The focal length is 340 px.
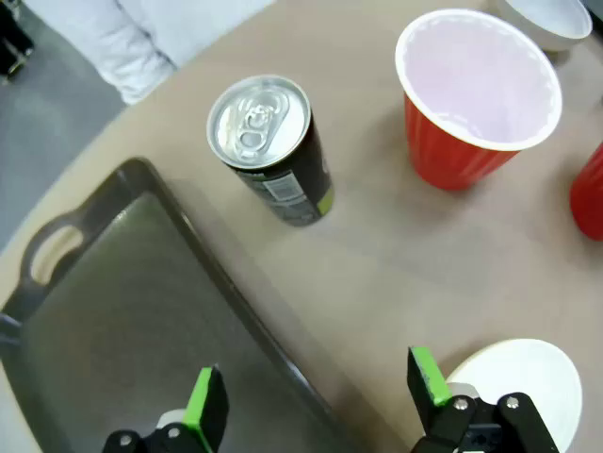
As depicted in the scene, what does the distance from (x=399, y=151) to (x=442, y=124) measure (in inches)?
4.37

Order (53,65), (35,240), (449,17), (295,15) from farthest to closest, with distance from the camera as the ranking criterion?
(53,65) → (295,15) → (35,240) → (449,17)

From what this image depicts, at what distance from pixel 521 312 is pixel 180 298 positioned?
265 mm

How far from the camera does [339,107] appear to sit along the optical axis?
27.4 cm

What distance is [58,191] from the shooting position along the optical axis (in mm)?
309

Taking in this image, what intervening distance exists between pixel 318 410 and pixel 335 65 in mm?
284

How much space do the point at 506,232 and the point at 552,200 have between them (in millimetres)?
57

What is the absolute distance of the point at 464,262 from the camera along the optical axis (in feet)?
0.76

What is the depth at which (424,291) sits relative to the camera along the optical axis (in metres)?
0.23

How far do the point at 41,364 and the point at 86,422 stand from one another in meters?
0.08

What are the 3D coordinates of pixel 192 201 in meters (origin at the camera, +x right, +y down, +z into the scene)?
(-0.091, -0.025, 0.277)

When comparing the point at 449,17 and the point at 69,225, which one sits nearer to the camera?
the point at 449,17

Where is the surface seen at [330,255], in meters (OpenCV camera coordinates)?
(0.021, 0.017, 0.249)

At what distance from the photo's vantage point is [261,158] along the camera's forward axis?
0.15 metres

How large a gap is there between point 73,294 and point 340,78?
12.57 inches

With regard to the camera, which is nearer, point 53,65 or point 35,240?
point 35,240

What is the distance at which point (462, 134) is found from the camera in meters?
0.15

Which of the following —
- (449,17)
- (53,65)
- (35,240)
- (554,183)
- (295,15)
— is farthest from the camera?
(53,65)

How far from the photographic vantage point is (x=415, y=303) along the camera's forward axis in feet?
0.76

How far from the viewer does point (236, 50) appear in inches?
12.10

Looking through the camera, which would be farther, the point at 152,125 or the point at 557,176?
the point at 152,125

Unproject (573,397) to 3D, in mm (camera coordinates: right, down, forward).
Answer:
(178, 108, 152)

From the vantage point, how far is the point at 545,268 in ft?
0.72
